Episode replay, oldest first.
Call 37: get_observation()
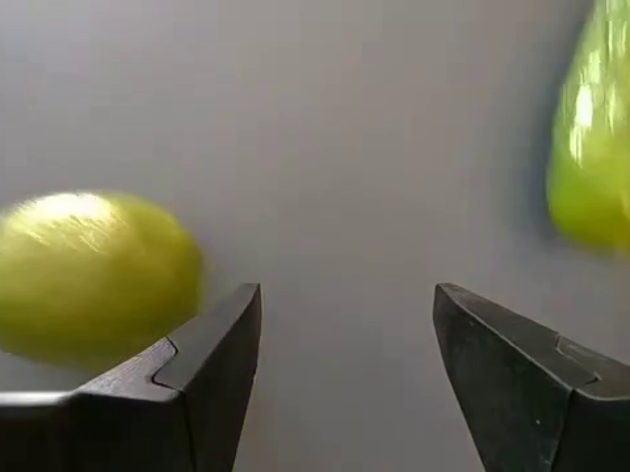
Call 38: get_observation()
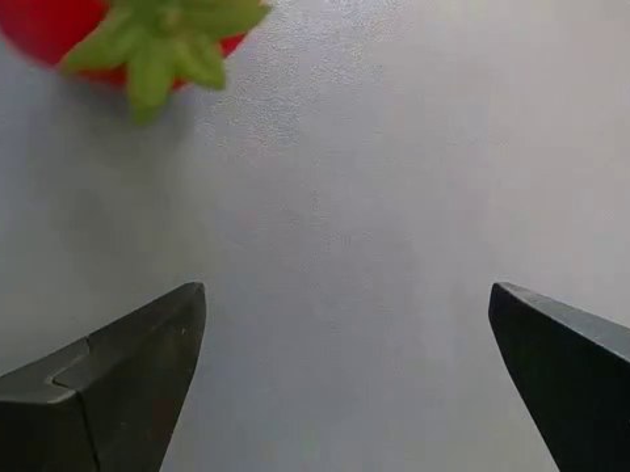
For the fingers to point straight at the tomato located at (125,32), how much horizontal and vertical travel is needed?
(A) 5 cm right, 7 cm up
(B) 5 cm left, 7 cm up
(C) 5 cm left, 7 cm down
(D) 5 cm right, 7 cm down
(B)
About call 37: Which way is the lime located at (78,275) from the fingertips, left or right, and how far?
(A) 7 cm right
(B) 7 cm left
(B)
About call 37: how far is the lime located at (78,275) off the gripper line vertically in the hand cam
1 cm up
